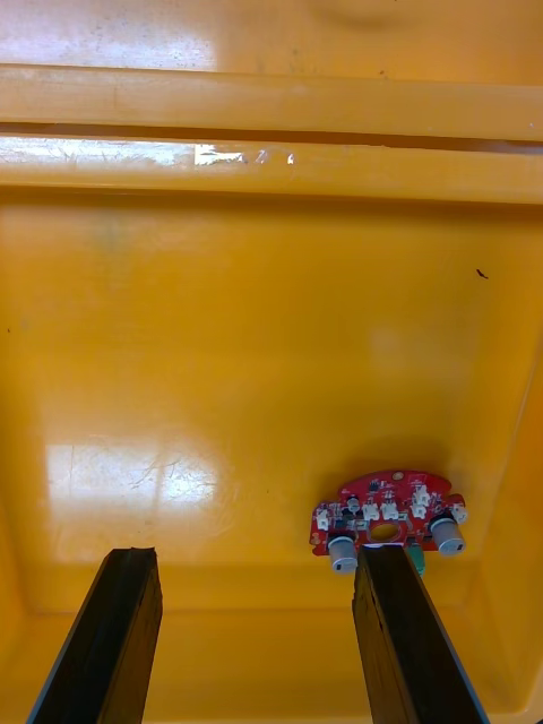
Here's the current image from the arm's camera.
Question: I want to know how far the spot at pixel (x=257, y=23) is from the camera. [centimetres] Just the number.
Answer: 17.9

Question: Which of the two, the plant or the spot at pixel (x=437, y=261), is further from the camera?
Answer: not in the image

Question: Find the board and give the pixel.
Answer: (x=384, y=517)

